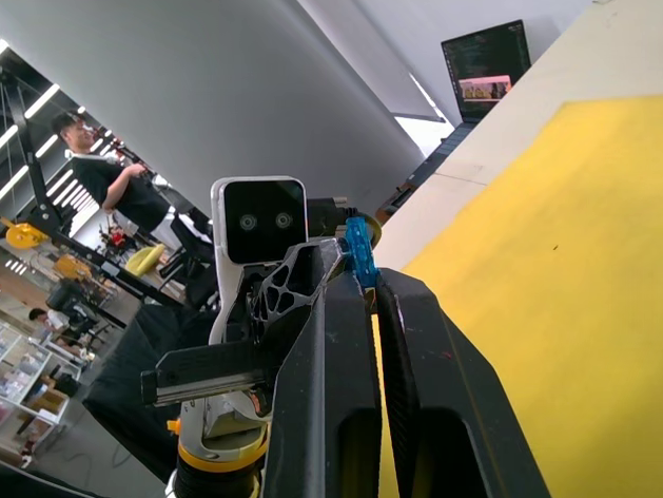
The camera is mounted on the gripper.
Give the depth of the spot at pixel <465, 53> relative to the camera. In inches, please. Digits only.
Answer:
40.7
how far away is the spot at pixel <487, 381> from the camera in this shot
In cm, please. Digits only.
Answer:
6.4
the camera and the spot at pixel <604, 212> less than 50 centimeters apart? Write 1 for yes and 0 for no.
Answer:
1
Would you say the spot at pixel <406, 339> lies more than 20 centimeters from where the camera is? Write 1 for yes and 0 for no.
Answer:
0
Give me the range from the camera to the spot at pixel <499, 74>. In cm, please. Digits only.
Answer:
97.2
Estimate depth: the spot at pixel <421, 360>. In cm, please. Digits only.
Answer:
6.5
